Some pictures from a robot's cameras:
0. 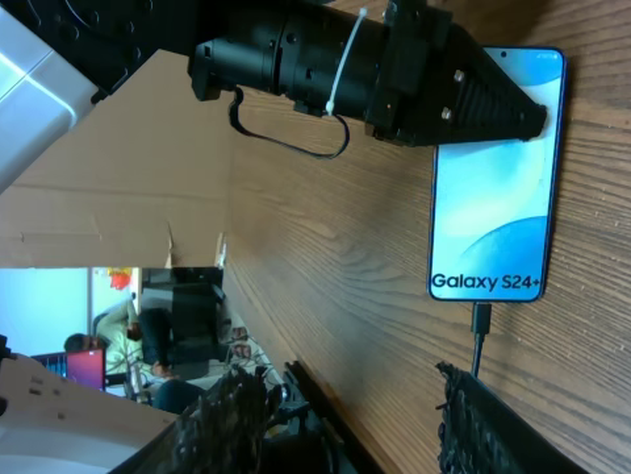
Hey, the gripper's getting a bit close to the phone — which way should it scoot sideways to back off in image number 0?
left
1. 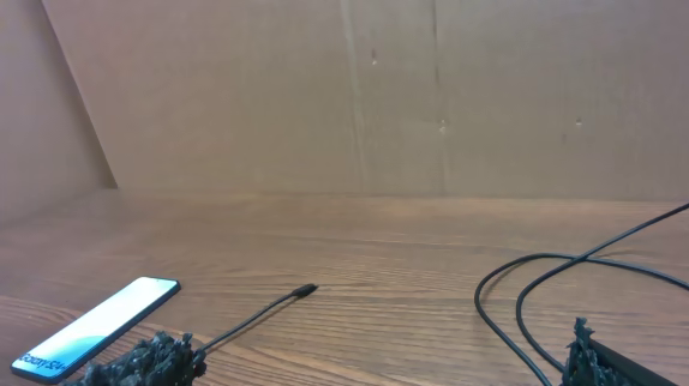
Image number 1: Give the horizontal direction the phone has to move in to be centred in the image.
right
